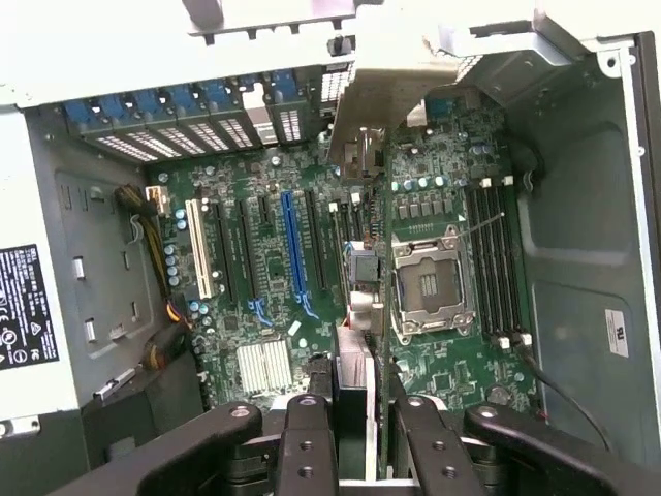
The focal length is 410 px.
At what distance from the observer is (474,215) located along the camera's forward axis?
365 mm

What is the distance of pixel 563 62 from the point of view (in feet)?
0.76

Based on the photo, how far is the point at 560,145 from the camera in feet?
0.97

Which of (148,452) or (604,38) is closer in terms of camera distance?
(148,452)

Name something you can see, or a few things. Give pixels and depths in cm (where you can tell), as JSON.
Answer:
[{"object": "silver heatsink", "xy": [263, 366], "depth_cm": 36.0}, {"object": "motherboard", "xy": [257, 299], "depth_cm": 35.3}, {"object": "gpu", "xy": [355, 299]}, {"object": "CPU socket", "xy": [429, 283], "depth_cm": 36.7}]

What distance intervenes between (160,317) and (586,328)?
13.34 inches

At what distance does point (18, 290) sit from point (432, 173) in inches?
12.33

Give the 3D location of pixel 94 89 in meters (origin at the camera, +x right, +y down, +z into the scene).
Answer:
(-0.122, -0.085, 0.209)

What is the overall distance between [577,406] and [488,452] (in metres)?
0.26

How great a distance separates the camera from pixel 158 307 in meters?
0.35

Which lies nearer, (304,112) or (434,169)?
(304,112)

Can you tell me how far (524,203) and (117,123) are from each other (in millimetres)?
327

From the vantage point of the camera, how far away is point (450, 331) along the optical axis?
0.37m

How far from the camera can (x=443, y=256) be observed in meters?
0.36

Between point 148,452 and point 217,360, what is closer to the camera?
point 148,452

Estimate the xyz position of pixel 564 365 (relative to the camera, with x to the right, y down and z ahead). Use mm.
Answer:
(194, 93, 333)

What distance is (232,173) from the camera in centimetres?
35.9

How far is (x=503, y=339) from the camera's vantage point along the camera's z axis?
1.173 feet
